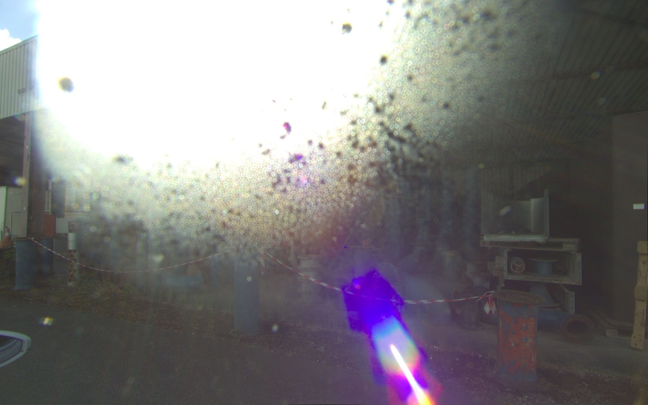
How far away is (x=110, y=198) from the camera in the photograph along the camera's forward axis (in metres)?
10.8

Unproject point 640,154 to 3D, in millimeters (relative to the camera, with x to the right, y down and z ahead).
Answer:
(3827, -630, 4009)

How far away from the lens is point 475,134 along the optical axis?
42.1 ft

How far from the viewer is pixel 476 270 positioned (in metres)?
6.22

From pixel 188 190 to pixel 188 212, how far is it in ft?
1.91

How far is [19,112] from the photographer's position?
8335 millimetres

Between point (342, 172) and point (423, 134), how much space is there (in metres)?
7.46

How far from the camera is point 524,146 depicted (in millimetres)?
13442

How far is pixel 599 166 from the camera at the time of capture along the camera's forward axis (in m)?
5.14

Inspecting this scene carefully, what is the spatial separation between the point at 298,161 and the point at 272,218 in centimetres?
335

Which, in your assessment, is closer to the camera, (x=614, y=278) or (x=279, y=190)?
(x=614, y=278)

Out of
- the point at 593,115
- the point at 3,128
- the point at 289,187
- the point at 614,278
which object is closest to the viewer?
the point at 614,278

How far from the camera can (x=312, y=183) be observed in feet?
68.7

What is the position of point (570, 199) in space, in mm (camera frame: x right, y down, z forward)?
(5166, -188, 6942)

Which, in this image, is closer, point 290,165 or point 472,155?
point 472,155

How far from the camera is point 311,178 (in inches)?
824

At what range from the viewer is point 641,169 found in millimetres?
4012

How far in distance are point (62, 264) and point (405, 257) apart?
831 centimetres

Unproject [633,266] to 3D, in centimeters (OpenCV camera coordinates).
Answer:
(379, 68, 406)

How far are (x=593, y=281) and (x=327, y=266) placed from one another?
6213 millimetres

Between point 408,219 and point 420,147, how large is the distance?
7.46m

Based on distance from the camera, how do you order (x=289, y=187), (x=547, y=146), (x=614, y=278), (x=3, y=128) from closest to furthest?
(x=614, y=278) < (x=547, y=146) < (x=3, y=128) < (x=289, y=187)

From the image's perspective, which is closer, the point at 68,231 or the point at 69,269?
the point at 69,269
